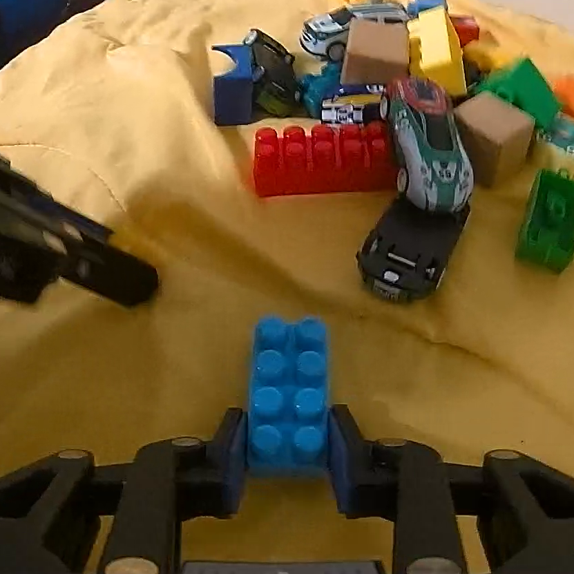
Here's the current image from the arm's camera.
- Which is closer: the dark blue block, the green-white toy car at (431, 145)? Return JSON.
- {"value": "green-white toy car"}
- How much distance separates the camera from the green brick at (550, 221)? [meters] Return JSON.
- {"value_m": 0.18}
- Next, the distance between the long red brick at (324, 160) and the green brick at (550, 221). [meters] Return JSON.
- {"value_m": 0.10}
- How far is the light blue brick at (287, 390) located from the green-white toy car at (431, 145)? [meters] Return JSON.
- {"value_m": 0.11}
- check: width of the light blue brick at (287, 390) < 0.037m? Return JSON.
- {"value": true}
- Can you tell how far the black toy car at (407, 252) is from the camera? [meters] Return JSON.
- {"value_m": 0.18}
